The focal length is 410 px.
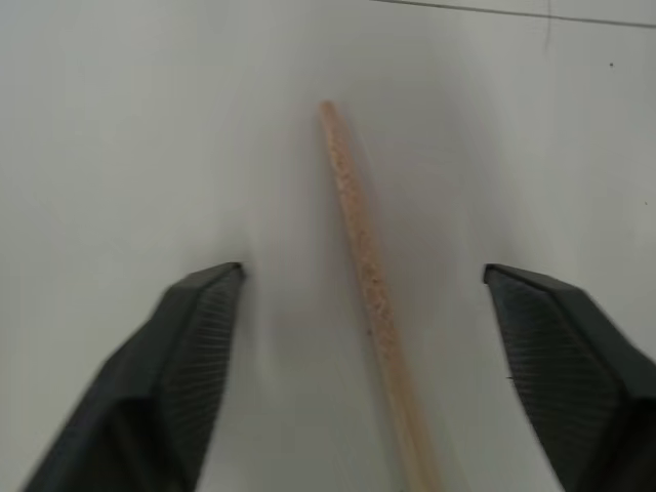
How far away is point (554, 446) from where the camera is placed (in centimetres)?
7.2

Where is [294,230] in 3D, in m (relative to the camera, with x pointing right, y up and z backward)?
(-0.009, 0.005, -0.109)

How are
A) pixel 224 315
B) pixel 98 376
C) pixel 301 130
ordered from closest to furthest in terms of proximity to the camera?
1. pixel 98 376
2. pixel 224 315
3. pixel 301 130

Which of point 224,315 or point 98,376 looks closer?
point 98,376

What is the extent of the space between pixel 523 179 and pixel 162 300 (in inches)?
4.26

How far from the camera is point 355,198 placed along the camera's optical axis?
11.1cm

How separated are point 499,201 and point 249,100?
0.079m

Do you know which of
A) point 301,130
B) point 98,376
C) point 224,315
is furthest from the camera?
point 301,130

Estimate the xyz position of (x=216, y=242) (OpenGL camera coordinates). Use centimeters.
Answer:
(-2.9, 0.1, -10.7)

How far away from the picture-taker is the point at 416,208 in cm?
11.5

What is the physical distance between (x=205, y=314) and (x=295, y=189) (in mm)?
50

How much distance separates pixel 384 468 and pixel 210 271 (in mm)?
65

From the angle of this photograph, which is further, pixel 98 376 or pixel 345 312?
pixel 345 312

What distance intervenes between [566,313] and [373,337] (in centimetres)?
4.8

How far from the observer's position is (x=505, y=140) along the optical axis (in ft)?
0.415

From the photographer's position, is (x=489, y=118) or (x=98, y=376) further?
(x=489, y=118)

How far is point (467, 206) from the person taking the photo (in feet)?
0.389

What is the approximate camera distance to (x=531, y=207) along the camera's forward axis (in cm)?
12.2

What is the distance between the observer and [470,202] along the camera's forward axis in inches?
4.68

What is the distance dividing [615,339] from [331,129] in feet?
0.274

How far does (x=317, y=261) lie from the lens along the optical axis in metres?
0.108

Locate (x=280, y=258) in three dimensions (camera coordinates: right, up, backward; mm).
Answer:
(-13, -3, -108)

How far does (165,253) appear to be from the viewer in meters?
0.106
